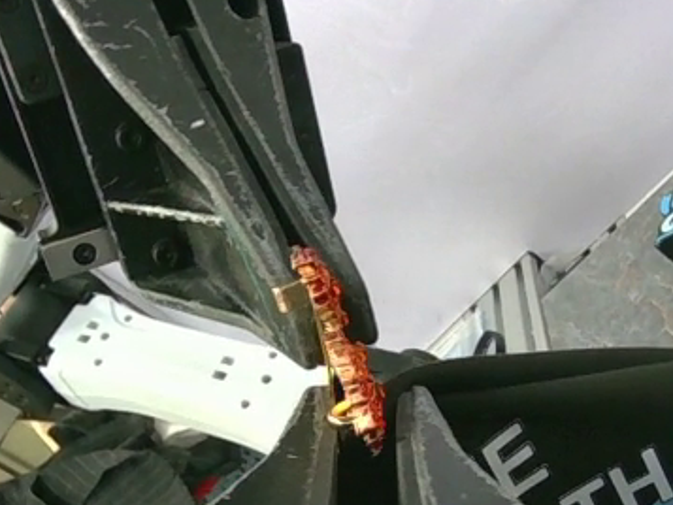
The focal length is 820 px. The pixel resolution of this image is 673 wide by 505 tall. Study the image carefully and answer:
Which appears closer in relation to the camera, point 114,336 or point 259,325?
point 259,325

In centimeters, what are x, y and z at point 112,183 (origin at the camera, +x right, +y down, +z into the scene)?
(-5.4, -1.6, 20.1)

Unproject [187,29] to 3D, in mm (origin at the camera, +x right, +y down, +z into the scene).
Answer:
(-31, -47, 179)

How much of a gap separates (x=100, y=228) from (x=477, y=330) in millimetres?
545

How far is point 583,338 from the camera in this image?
567 mm

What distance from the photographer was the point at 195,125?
0.544 ft

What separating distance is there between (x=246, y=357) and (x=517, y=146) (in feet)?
1.095

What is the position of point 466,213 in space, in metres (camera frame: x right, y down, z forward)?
(0.116, -0.034, 0.724)

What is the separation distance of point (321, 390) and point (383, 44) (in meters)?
0.565

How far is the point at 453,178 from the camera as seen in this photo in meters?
0.711

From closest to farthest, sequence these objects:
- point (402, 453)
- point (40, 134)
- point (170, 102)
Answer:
point (402, 453), point (170, 102), point (40, 134)

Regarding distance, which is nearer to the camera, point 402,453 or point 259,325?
point 402,453

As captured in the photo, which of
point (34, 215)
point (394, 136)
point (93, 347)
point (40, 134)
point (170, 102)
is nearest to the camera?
point (170, 102)

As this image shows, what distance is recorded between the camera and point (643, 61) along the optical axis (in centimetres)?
64.7

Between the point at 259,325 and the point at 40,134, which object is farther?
the point at 40,134

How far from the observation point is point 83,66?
19.3cm

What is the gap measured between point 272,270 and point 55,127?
8.8cm

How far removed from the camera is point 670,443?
0.488 feet

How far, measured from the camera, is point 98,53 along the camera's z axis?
0.172 metres

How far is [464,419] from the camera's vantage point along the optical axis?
0.484 feet

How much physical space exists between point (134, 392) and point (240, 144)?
36.4 centimetres

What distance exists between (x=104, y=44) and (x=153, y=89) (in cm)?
1.5

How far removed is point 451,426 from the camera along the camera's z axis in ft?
0.480
